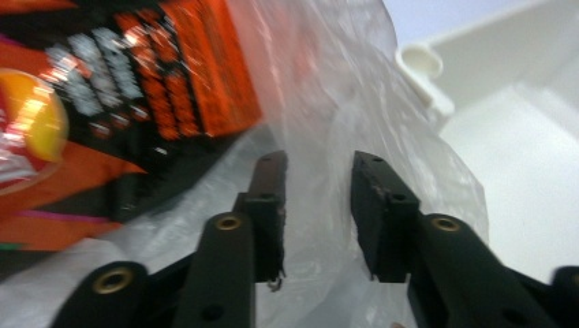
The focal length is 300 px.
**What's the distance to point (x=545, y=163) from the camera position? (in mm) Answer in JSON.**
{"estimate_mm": 195}

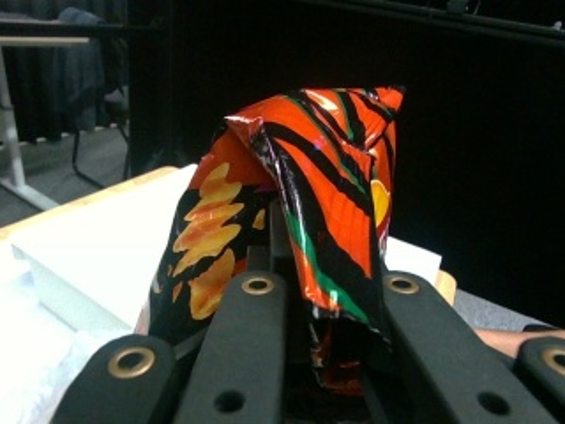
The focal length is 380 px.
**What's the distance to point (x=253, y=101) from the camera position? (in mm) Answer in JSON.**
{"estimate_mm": 1505}

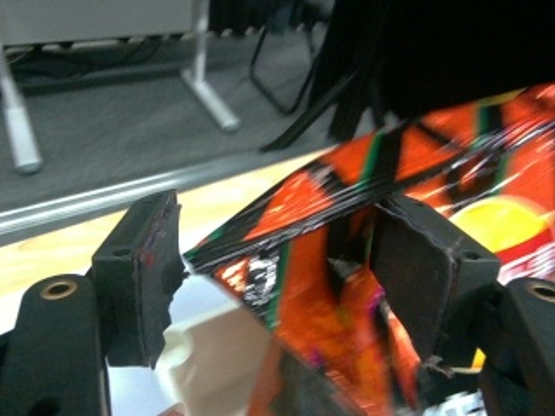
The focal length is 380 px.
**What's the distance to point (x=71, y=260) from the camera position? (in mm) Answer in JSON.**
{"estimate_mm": 280}

